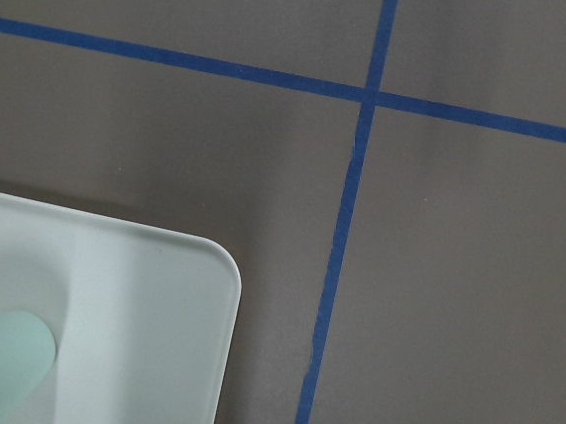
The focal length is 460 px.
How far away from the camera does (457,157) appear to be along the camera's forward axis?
31.9 centimetres

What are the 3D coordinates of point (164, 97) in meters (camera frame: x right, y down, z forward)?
(-0.084, -0.081, 0.327)

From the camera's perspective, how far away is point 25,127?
1.094 ft

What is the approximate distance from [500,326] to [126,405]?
0.279m

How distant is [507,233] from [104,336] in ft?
0.982

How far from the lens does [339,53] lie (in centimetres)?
31.8

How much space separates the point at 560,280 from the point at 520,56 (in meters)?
0.160

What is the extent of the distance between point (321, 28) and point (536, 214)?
199mm

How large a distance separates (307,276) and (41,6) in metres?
0.270

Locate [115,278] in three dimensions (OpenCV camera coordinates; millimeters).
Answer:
(-121, 49, 333)

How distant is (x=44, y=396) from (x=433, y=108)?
0.353m

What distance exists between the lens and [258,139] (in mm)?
325

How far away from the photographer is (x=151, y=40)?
325 millimetres

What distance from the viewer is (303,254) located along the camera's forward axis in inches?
12.94

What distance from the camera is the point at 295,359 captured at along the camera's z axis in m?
0.334

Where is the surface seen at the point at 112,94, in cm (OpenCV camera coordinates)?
(-12.1, -8.3, 32.9)

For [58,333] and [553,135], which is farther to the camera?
[58,333]

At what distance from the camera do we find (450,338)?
1.074 feet

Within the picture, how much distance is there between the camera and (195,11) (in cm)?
32.2
